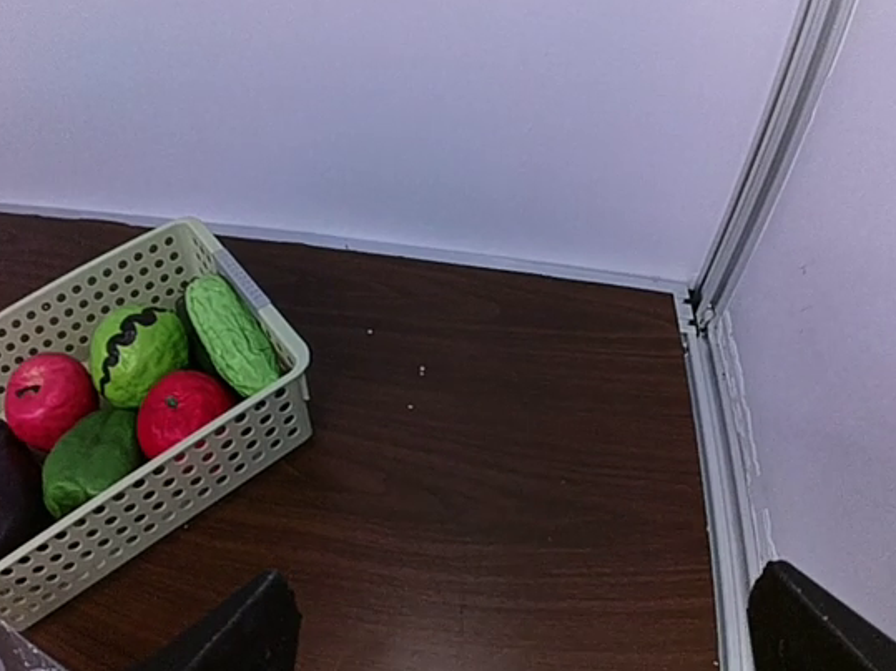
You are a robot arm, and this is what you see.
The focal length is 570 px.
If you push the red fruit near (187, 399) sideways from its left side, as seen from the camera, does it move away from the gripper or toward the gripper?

toward the gripper

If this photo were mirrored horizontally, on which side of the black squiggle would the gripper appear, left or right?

left

